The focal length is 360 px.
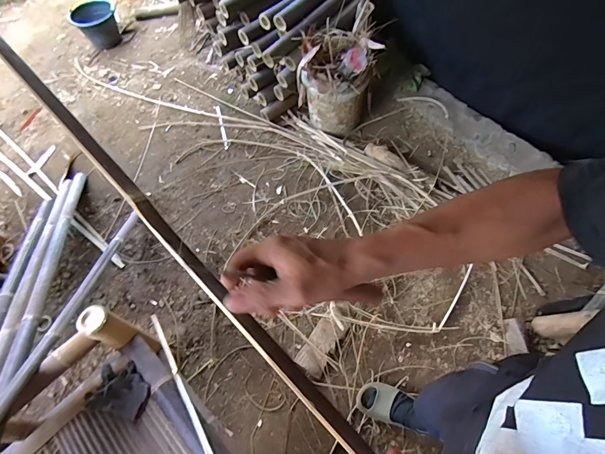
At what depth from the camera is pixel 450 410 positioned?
21.69 inches

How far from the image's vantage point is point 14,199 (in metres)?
1.735

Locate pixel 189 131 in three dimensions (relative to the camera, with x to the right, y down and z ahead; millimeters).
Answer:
(-590, -502, 1908)

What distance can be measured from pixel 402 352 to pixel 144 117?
1.714 meters

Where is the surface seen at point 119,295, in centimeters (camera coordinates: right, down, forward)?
(-75.0, 28.3, 149.1)

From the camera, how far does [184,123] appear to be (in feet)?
6.360

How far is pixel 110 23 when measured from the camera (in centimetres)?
223.0

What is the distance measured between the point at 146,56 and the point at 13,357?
188.8cm

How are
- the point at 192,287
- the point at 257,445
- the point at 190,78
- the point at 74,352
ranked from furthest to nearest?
the point at 190,78
the point at 192,287
the point at 257,445
the point at 74,352

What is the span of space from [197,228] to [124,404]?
80.6cm

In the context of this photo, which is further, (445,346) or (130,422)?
(445,346)

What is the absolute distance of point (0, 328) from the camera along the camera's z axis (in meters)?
1.060

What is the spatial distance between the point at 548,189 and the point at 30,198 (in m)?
2.068

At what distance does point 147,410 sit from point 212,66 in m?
1.809

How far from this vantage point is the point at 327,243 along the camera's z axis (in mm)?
340

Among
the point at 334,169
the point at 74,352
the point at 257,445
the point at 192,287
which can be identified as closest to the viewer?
the point at 74,352

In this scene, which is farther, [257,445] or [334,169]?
[334,169]

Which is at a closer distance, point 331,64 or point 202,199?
point 331,64

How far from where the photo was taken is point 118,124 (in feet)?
6.414

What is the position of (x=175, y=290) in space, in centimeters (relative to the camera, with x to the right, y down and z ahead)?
(-51.3, 25.5, 146.5)

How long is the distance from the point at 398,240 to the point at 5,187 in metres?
2.115

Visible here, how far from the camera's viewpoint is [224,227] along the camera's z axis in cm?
163.7

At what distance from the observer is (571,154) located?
1.687 m
